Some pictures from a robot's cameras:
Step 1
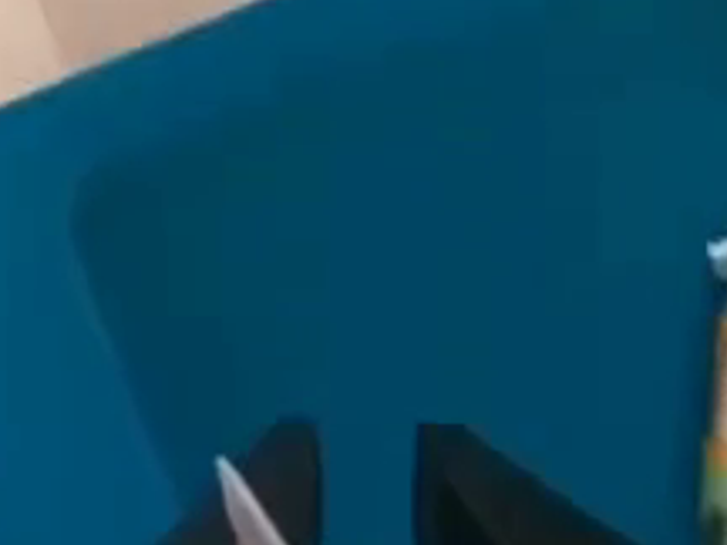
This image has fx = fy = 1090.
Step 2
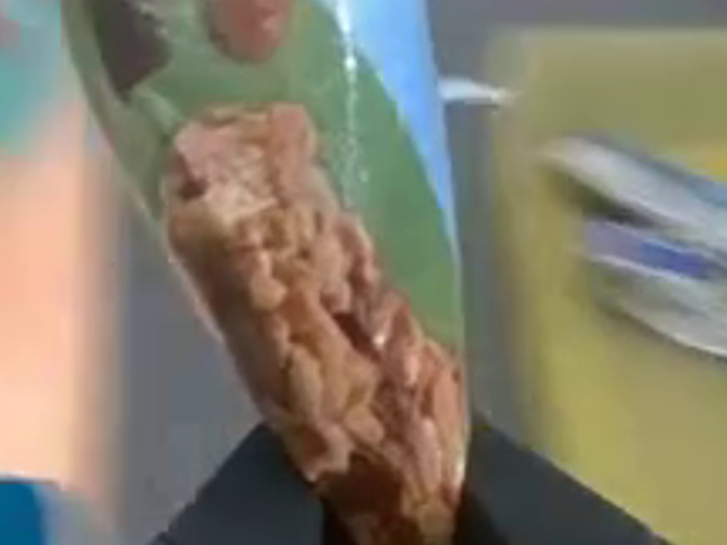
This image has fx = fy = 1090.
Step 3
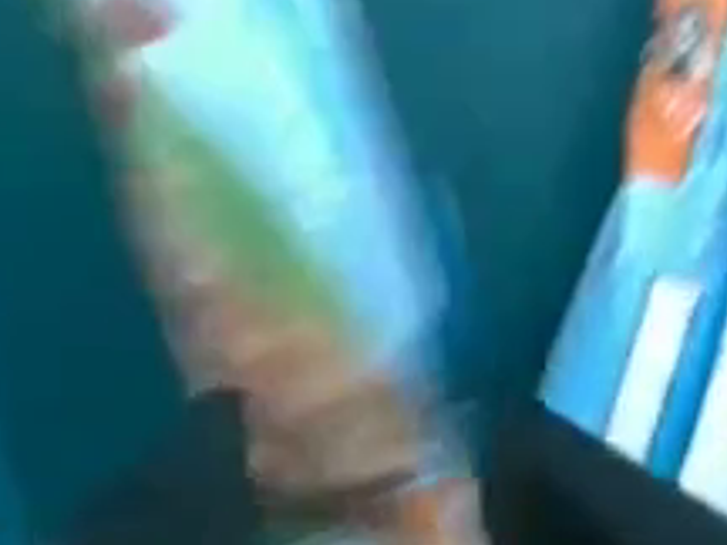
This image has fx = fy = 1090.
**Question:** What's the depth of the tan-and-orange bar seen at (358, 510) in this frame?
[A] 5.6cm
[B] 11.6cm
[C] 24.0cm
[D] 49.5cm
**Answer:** [B] 11.6cm

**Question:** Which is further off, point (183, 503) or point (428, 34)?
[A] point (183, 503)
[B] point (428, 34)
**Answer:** [B] point (428, 34)

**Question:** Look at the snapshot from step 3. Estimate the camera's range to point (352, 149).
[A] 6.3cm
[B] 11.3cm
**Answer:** [B] 11.3cm

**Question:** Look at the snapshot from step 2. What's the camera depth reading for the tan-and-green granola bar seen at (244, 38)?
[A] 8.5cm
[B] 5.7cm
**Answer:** [A] 8.5cm

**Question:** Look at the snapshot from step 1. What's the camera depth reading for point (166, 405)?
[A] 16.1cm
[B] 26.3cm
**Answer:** [B] 26.3cm

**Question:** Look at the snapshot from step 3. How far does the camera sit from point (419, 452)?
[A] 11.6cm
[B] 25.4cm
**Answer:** [A] 11.6cm

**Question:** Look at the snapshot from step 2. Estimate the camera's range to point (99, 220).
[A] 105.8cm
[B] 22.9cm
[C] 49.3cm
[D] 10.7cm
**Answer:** [C] 49.3cm

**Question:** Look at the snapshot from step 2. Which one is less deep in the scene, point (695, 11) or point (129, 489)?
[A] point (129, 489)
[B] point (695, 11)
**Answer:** [A] point (129, 489)

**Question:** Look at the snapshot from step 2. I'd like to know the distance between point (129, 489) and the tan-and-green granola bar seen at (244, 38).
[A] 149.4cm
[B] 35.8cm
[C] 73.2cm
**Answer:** [B] 35.8cm

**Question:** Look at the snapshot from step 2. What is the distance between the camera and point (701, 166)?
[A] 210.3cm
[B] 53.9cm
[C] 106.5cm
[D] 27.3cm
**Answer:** [B] 53.9cm

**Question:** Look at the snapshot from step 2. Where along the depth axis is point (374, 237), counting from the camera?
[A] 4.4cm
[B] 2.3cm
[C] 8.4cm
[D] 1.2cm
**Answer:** [C] 8.4cm

